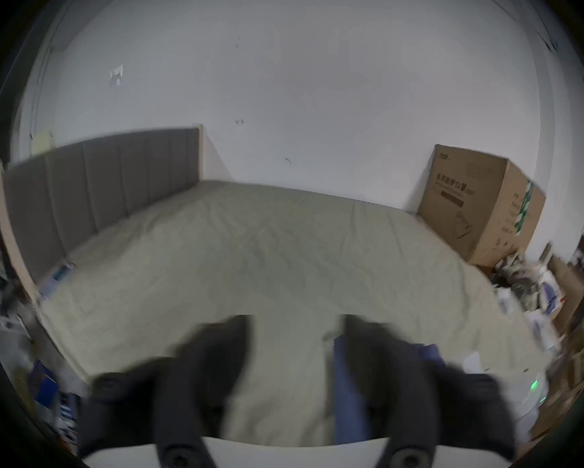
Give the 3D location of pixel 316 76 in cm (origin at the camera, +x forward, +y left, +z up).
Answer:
(83.4, -13.3, 90.1)

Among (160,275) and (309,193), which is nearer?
(160,275)

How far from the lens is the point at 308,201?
0.951 m

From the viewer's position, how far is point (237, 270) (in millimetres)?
438

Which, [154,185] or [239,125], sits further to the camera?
[239,125]

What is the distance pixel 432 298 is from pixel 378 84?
1121mm

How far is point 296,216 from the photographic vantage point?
0.768m

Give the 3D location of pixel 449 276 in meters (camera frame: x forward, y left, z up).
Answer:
(0.501, -0.548, -0.150)

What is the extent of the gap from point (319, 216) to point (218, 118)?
2.990 ft

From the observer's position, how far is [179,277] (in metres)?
0.381

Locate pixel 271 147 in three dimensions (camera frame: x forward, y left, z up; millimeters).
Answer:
(1074, 127, 526)

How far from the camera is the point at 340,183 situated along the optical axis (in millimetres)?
1124

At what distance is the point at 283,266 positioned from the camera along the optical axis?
47.7 cm

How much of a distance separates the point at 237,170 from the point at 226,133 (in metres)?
0.257

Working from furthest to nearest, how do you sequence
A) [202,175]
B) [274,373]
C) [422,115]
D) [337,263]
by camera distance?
1. [202,175]
2. [422,115]
3. [337,263]
4. [274,373]

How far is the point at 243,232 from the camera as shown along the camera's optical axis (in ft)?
1.970

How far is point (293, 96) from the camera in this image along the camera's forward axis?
2.999 ft

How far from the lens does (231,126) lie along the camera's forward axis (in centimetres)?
103.3

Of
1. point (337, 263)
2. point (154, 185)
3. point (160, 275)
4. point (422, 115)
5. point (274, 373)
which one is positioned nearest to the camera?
point (274, 373)

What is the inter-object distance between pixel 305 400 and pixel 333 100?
1233mm

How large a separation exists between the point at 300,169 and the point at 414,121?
793 mm

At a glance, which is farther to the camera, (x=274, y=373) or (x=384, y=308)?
(x=384, y=308)

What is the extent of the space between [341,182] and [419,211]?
0.590 metres
